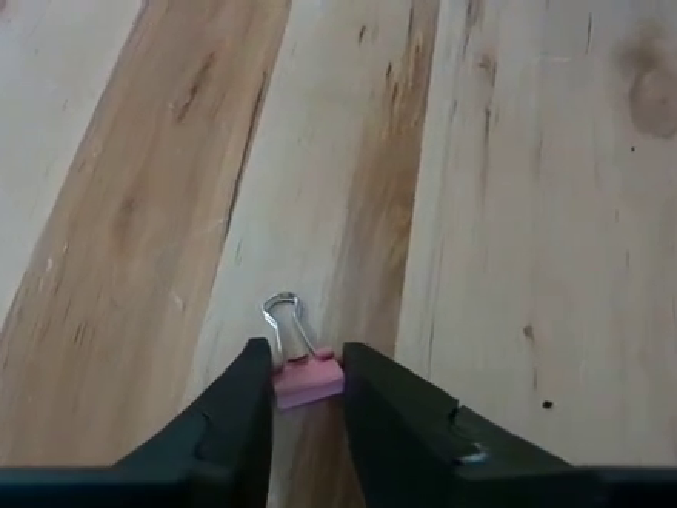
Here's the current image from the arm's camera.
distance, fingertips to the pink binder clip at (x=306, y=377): 0.4 centimeters
